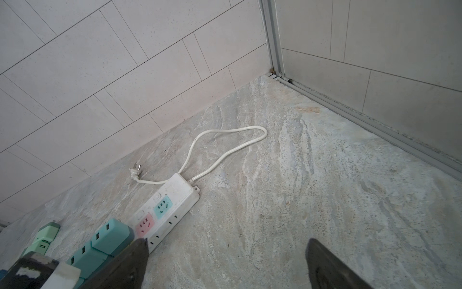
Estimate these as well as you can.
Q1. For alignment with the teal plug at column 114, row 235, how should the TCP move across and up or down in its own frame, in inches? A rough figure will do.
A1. The sideways and vertical offset from the gripper's axis to the teal plug at column 114, row 235 is 7 in left and 6 in down.

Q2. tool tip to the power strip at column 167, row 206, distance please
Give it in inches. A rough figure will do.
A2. Close to 10 in.

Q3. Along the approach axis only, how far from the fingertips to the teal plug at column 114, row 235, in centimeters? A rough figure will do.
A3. 12 cm from the fingertips.

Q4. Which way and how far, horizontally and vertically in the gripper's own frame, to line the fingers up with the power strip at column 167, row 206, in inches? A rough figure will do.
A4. Move the gripper 4 in left and 5 in down.

